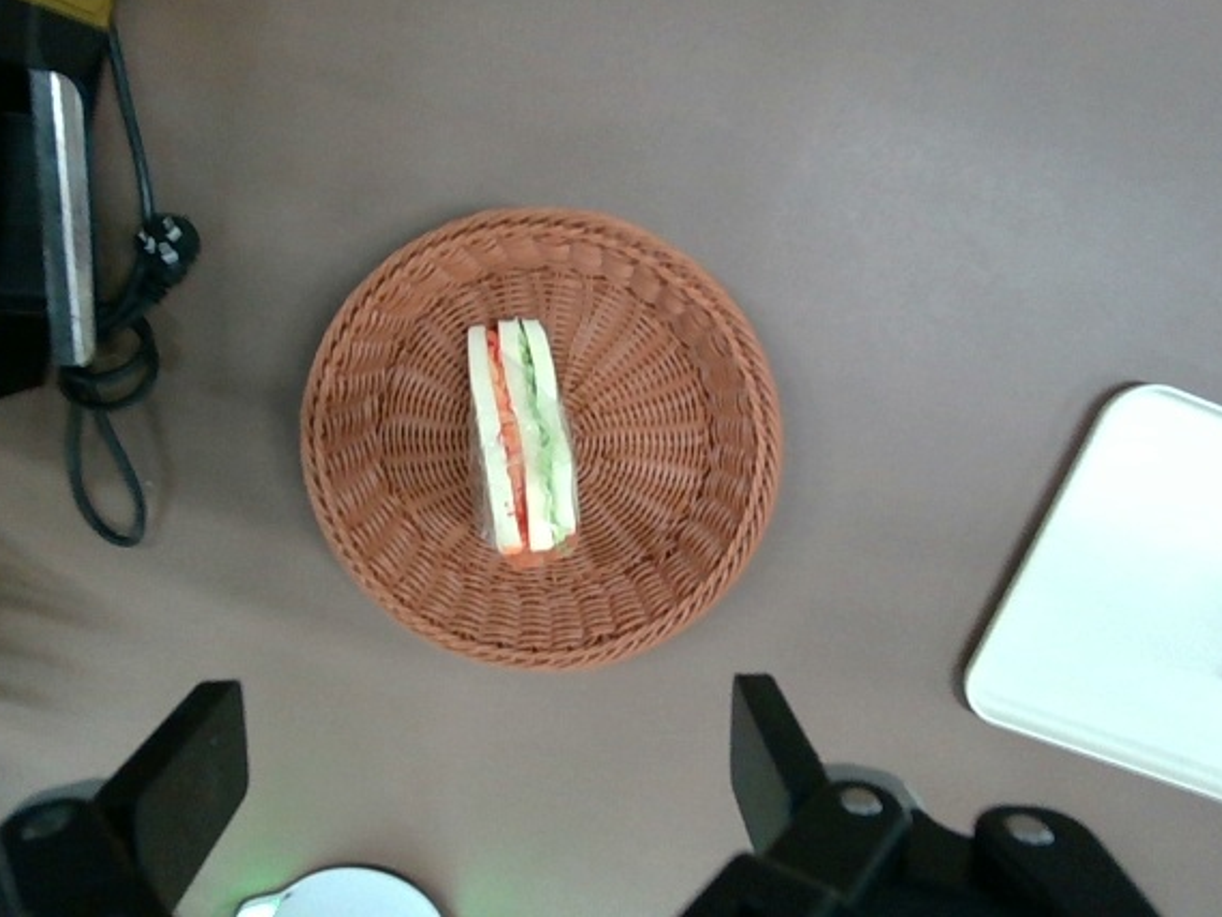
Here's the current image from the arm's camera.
<question>Which word should not go in the gap of 'in real life, the basket at [701, 424] is ___ than the sandwich', bigger or smaller?
[A] bigger
[B] smaller</question>
<answer>B</answer>
<question>If each were laid down on its own shelf, which would need the shorter shelf, the sandwich or the basket at [701, 424]?
[A] the sandwich
[B] the basket</question>
<answer>A</answer>
